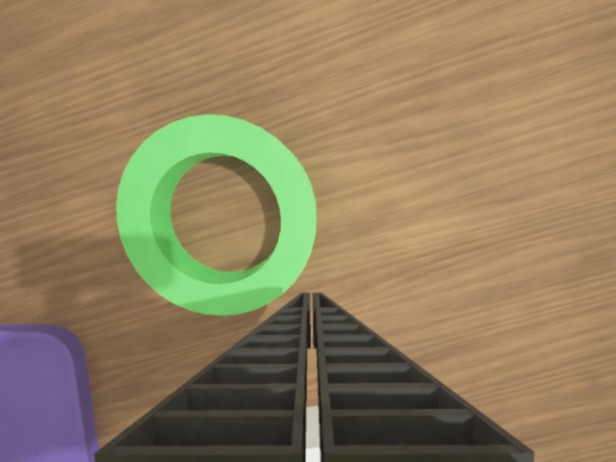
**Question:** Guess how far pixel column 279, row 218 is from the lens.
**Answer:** 0.197 m

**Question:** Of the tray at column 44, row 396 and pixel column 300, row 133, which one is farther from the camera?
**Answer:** the tray at column 44, row 396

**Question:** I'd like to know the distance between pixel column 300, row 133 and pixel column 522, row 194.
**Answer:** 0.142 m

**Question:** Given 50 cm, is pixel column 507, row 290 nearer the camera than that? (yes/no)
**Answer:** yes

